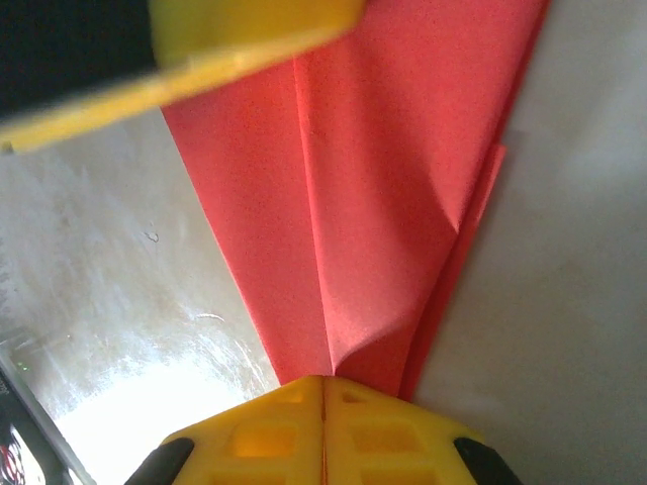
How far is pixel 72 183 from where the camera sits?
0.15 meters

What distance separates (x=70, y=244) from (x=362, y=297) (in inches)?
5.65

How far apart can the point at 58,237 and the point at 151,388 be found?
8.0cm

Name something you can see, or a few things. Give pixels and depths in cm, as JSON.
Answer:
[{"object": "plane", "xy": [374, 202], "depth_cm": 7.4}]

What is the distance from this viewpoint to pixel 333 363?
0.295 feet

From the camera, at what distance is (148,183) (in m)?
0.12

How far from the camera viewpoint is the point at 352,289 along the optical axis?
82 millimetres

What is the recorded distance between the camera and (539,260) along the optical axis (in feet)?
0.20

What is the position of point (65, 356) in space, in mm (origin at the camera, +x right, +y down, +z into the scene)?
(-133, 56, 202)

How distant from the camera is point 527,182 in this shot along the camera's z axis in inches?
2.35

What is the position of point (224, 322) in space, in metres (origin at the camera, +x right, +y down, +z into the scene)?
(-0.028, 0.022, 0.113)

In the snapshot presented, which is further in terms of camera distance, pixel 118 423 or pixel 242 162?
pixel 118 423

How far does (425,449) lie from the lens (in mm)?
62

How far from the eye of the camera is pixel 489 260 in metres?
0.07

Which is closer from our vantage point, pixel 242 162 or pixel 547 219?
pixel 547 219

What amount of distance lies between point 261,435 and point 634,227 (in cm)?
6.7

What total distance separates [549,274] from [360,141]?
0.04 meters

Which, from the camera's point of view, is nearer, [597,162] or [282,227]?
[597,162]
